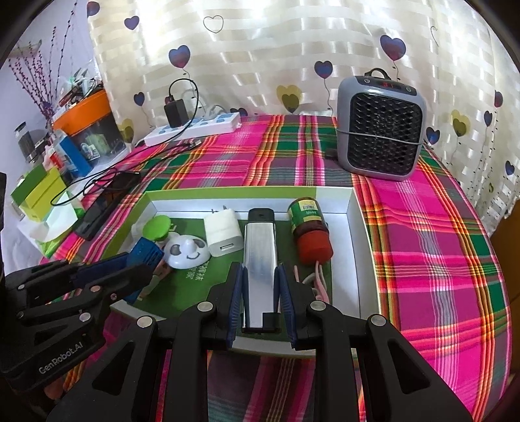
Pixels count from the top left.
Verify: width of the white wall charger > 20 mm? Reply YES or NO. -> YES.
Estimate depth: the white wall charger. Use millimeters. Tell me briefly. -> The z-distance from the camera to the white wall charger is 170 mm.
